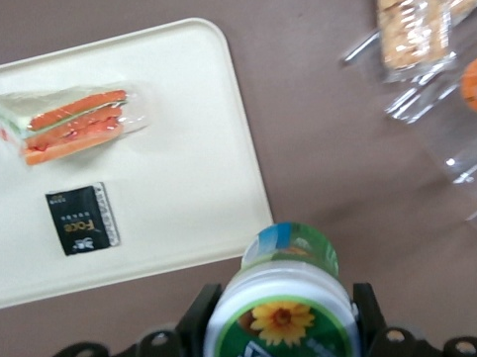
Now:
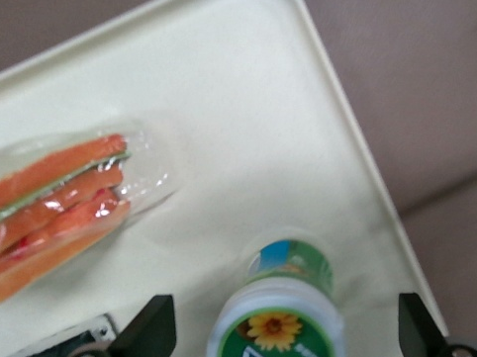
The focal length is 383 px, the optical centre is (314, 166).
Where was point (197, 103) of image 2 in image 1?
[166, 82]
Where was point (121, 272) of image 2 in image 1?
[112, 162]
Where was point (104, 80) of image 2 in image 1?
[120, 61]
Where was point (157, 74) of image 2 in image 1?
[148, 63]
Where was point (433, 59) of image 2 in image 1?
[292, 83]
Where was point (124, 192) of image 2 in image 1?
[121, 120]
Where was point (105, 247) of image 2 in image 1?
[106, 147]
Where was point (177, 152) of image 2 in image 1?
[152, 106]
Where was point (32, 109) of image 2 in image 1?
[80, 68]
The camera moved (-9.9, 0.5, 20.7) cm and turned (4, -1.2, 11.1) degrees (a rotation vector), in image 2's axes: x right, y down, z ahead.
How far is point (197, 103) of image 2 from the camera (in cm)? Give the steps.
In image 1: (166, 82)
Lens distortion: small
With the camera's turn undone = (166, 82) rotated by (-4, 1.2, -11.1) degrees = (166, 139)
Parallax in y = 139 - 103 = 36 px
Pixels from centre = 139 - 166 = -27 px
Depth = (focal length × move down - pixels from centre × move ahead) / parallax = (383 × 0.5 - (-27) × 20.7) / 36 = (191.5 - (-558.9)) / 36 = 750.4 / 36 = 20.8 cm
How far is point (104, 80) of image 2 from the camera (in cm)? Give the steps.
In image 1: (120, 61)
Lens distortion: small
With the camera's turn undone = (120, 61) rotated by (-4, 1.2, -11.1) degrees = (119, 127)
Parallax in y = 127 - 80 = 47 px
Pixels from centre = 127 - 166 = -39 px
Depth = (focal length × move down - pixels from centre × move ahead) / parallax = (383 × 0.5 - (-39) × 20.7) / 47 = (191.5 - (-807.3)) / 47 = 998.8 / 47 = 21.3 cm
